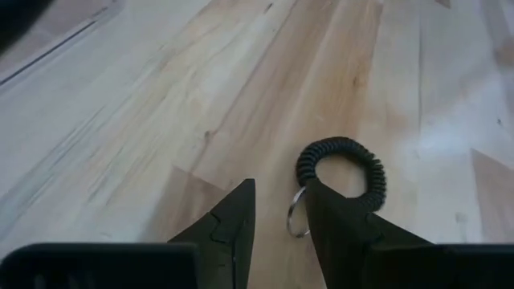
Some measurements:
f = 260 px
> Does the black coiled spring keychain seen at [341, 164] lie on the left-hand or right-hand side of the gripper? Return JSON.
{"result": "right"}
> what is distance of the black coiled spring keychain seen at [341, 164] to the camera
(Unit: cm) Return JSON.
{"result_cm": 14.7}
